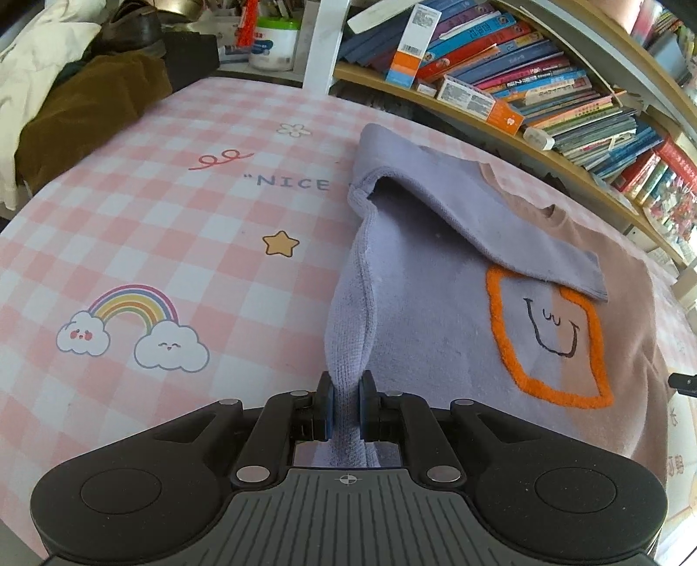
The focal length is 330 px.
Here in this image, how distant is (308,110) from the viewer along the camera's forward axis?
374 millimetres

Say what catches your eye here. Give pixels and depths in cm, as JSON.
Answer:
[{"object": "checked tablecloth", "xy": [174, 227], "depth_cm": 20.9}, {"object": "lavender sleeve", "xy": [501, 235], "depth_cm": 26.1}, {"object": "bookshelf", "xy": [545, 87], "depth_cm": 39.9}]

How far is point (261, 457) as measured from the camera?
0.064 m

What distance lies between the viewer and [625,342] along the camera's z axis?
215 millimetres

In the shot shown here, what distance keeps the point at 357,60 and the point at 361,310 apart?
0.508m

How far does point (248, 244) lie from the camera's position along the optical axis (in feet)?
0.706

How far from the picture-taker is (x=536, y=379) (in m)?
0.194

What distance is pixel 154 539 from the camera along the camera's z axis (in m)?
0.036

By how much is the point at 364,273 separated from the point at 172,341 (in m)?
0.112

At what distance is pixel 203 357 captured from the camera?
6.37 inches

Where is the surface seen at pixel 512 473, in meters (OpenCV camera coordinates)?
(0.035, 0.037, 0.055)

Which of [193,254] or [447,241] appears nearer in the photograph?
[193,254]

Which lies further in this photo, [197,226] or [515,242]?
[515,242]

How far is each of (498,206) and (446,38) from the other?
13.31 inches

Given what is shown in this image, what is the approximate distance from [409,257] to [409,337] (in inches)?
2.55

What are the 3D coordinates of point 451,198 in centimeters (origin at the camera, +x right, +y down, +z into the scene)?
(9.0, -8.9, 26.7)

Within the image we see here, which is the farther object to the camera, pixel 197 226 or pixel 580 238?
pixel 580 238

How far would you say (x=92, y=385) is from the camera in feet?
0.430
